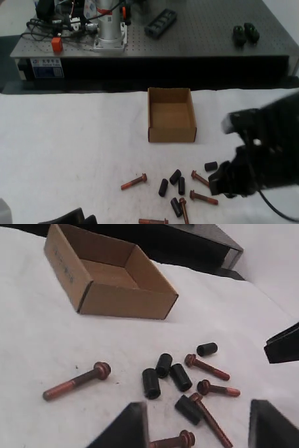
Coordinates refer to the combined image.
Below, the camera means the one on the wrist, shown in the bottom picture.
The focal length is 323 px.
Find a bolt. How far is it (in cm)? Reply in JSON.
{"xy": [72, 382], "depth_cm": 30.5}
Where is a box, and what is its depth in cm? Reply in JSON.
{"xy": [126, 300], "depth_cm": 43.8}
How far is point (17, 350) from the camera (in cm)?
31.6
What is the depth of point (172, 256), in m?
0.789
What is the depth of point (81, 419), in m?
0.290
